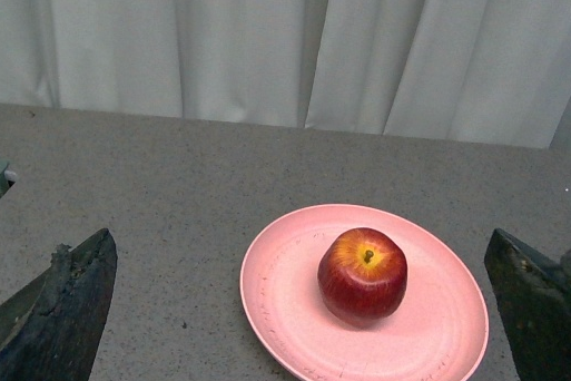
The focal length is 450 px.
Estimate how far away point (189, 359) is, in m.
0.379
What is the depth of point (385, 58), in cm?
65.2
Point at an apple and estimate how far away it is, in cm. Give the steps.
Pixel: (363, 266)
Opposite edges: (330, 245), (395, 310)
Size in the image = √((395 − 330)² + (310 − 245)²) = 92 px
Physical size ≈ 7.7 cm
Distance from the camera = focal length × physical size ÷ size in the image = 450 × 7.7 ÷ 92 = 37.7 cm
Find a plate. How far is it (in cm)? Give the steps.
Pixel: (405, 361)
Opposite edges: (250, 248), (479, 363)
Size in the image = √((479 − 250)² + (363 − 248)²) = 256 px
Physical size ≈ 22.3 cm
Distance from the camera = focal length × physical size ÷ size in the image = 450 × 22.3 ÷ 256 = 39.2 cm
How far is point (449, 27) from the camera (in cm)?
60.1
